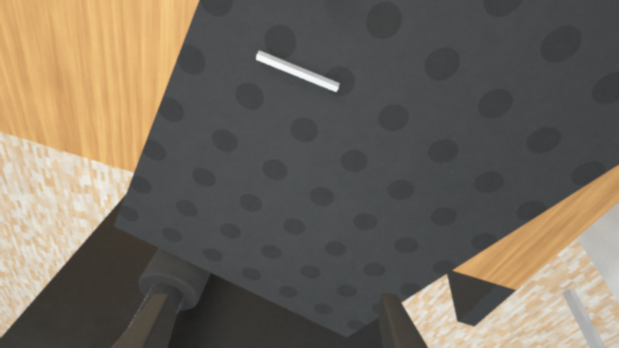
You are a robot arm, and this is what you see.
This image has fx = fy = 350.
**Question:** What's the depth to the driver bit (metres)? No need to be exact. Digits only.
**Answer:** 0.30

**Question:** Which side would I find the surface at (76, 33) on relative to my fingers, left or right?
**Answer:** left

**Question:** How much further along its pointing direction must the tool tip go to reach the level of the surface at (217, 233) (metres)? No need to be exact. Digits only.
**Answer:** 0.25

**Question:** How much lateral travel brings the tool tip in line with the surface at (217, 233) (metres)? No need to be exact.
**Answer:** 0.10 left

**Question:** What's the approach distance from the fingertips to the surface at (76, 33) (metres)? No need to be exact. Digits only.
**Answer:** 0.25

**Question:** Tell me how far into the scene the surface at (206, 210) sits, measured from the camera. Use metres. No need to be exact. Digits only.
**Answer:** 0.42

